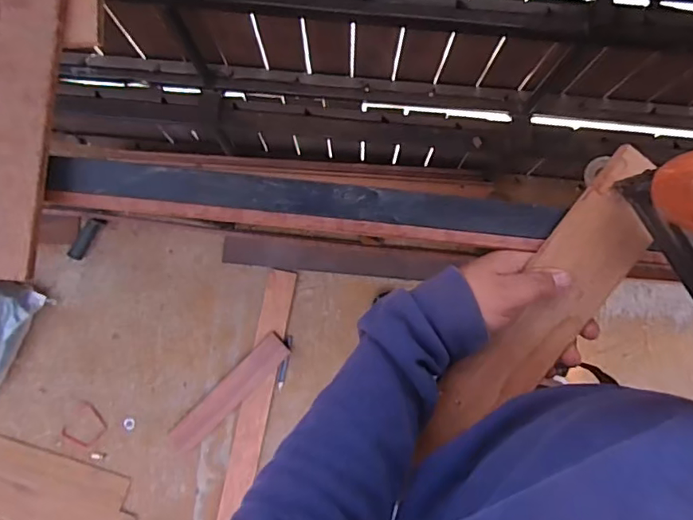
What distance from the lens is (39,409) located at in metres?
1.221

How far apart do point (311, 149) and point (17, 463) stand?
94.6 cm

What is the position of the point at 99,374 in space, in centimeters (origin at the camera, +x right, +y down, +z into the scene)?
(-56.0, 25.1, 125.0)

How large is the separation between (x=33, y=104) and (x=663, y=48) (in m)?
0.749

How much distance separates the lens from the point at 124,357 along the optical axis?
1.240 meters

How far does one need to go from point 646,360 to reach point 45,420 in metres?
1.353

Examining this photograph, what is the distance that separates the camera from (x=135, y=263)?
1.262 metres

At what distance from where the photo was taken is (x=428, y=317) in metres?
0.412

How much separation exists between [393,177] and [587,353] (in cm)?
60.1

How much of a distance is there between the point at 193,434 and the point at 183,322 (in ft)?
0.809

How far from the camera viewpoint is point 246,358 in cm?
124.0

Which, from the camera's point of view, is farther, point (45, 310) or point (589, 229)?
point (45, 310)

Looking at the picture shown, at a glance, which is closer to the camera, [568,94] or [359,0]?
[359,0]

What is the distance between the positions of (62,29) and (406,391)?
0.403m

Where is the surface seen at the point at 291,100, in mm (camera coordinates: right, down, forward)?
(-105, -311, 996)

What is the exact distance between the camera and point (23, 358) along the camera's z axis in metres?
1.221

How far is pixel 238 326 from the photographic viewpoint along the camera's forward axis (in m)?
1.250

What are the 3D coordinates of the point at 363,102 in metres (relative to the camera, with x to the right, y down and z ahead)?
(0.033, -0.304, 0.983)

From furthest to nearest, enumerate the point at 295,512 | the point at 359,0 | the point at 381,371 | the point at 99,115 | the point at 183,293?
the point at 183,293 → the point at 99,115 → the point at 359,0 → the point at 381,371 → the point at 295,512

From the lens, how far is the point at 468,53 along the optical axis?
89.5 cm

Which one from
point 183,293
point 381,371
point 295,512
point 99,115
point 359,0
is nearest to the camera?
point 295,512

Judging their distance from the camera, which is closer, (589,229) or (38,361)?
(589,229)

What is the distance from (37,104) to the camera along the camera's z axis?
1.355ft
